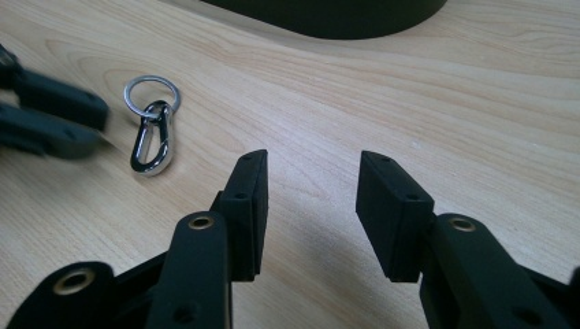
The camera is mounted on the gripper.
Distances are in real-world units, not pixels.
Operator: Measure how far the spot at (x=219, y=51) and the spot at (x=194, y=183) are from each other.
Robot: 9.9 cm.
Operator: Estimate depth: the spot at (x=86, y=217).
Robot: 14.6 cm.
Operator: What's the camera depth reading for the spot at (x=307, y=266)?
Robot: 12.4 cm.
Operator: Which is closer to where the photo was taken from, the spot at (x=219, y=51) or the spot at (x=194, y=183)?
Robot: The spot at (x=194, y=183).
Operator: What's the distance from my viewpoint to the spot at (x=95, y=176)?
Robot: 15.8 cm.
